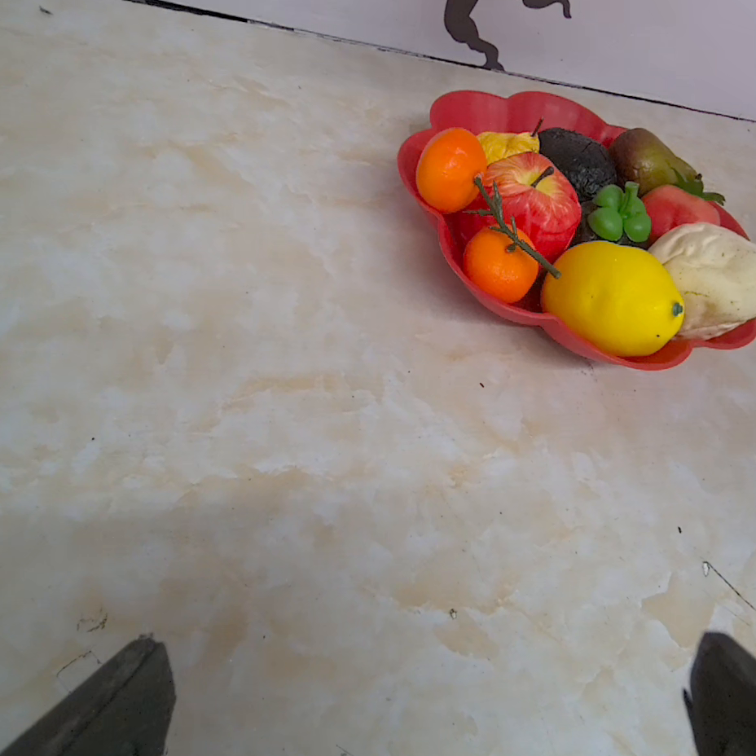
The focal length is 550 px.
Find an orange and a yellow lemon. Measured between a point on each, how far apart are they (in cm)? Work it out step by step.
Orange: pixel (450, 163), depth ~ 30.0 cm
Yellow lemon: pixel (613, 295), depth ~ 28.8 cm
Offset in the image plane ~ 10.9 cm
Depth offset = 30.0 - 28.8 = 1.2 cm
Total distance = sqrt(offset in the image plane**2 + depth offset**2) = sqrt(10.9**2 + 1.2**2) = 11.0 cm
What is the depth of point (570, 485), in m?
0.294
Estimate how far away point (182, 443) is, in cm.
25.1
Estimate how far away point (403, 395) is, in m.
0.298
